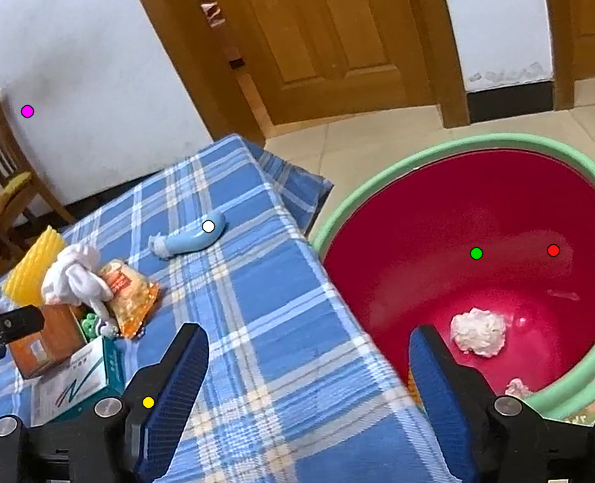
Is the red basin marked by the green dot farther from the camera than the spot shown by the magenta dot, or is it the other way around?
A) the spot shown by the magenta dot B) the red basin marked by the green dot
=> A)
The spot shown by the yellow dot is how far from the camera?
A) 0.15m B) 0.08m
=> B)
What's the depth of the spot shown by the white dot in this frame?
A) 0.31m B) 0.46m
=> A)
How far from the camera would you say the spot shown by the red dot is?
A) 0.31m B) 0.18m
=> A)
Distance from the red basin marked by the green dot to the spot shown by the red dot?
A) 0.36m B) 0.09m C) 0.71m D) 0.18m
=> B)
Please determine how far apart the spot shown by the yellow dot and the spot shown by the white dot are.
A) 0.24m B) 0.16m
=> A)
